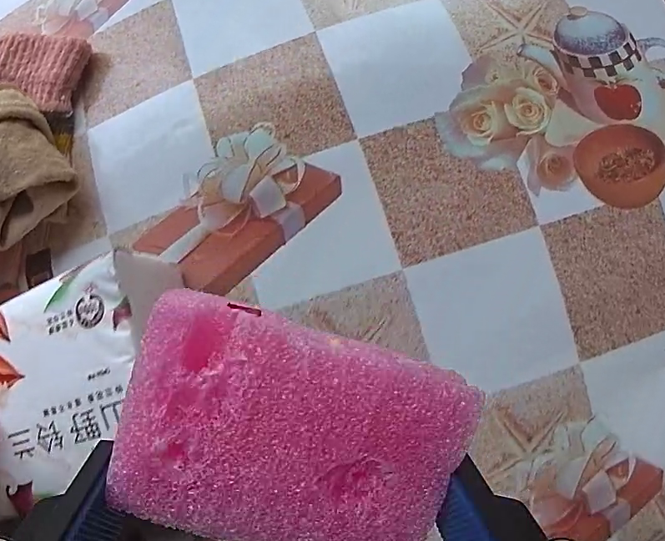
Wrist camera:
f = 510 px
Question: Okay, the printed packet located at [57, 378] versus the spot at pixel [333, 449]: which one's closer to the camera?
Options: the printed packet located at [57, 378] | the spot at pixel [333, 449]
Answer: the spot at pixel [333, 449]

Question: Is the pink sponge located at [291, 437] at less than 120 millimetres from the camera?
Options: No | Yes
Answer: Yes

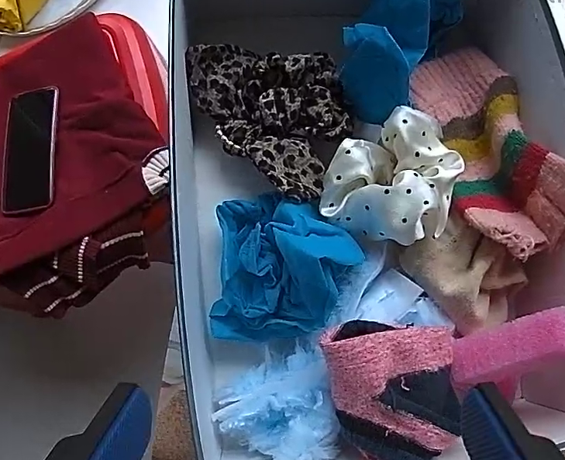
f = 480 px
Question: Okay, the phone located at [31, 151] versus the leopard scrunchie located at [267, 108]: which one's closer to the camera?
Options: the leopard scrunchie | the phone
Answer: the leopard scrunchie

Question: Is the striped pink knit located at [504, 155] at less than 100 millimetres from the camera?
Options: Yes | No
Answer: No

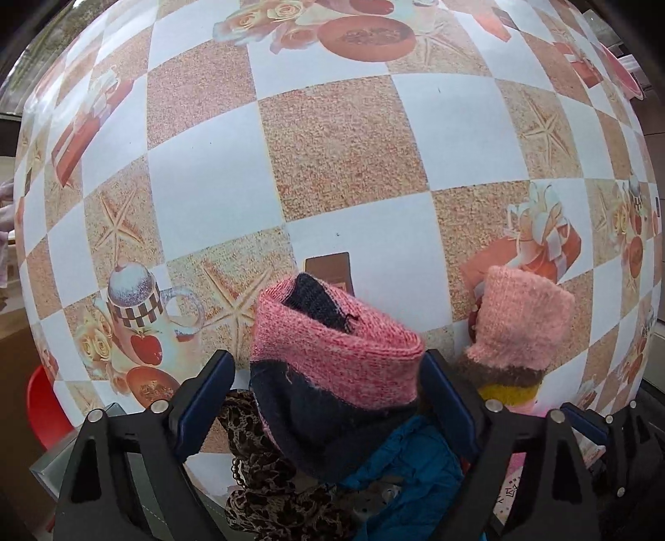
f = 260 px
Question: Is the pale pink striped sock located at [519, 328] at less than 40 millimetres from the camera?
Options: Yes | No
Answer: No

